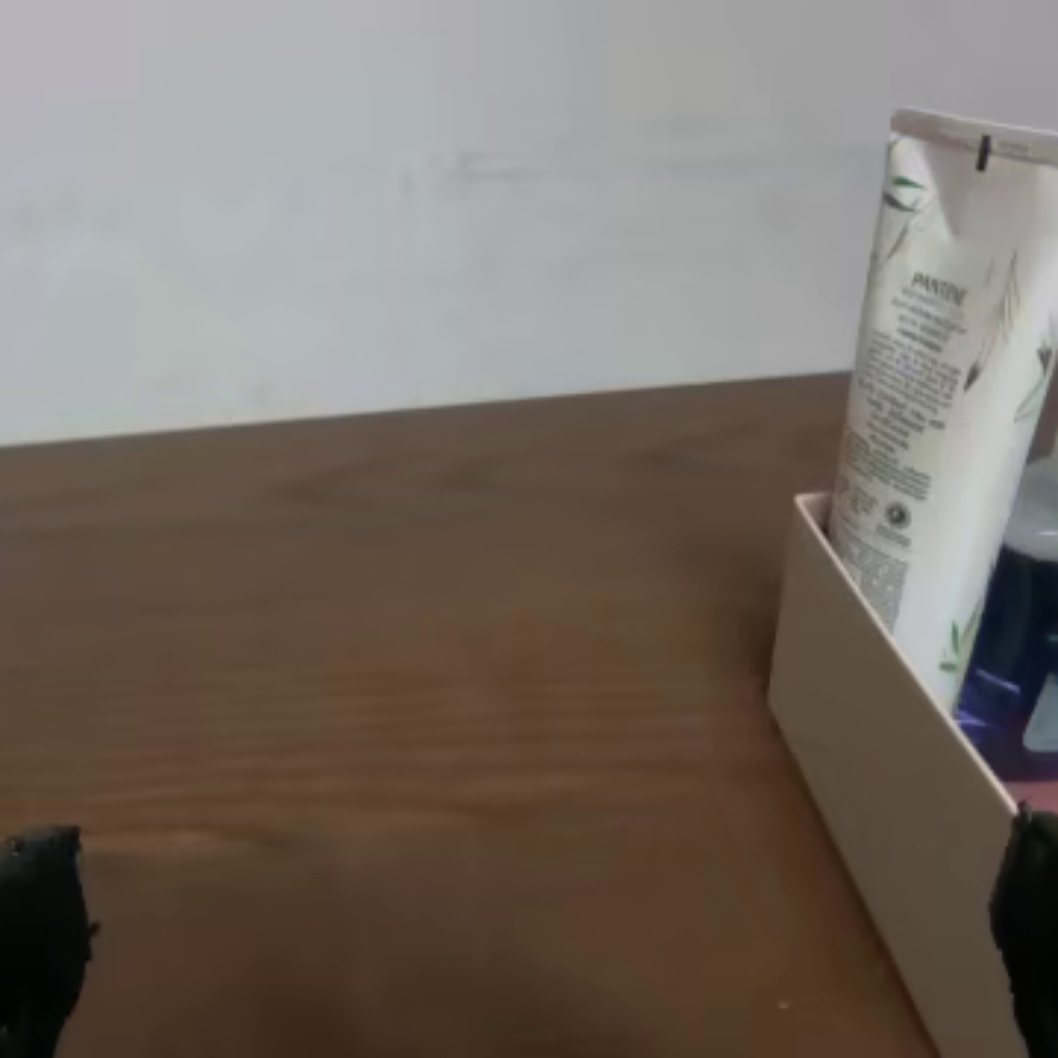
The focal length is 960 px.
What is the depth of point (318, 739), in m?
0.36
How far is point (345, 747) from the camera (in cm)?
35.5
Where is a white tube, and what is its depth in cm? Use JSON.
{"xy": [994, 192], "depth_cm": 23.3}
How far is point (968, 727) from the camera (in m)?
0.32
